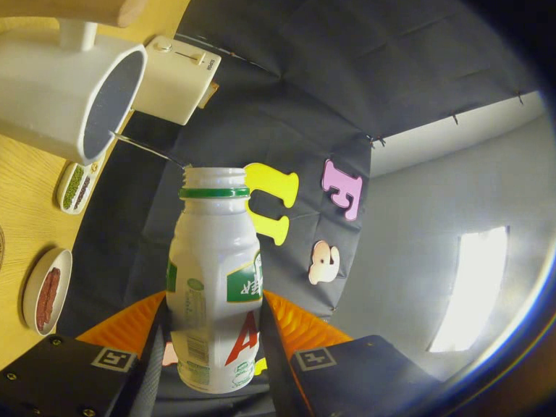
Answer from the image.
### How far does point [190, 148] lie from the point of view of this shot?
32.4in

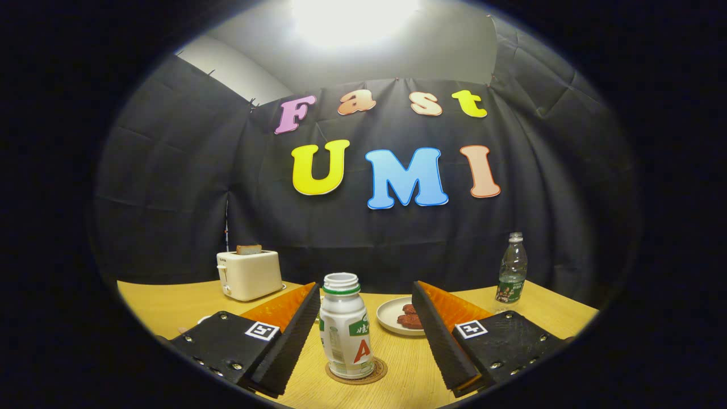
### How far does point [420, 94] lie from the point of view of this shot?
34.3in

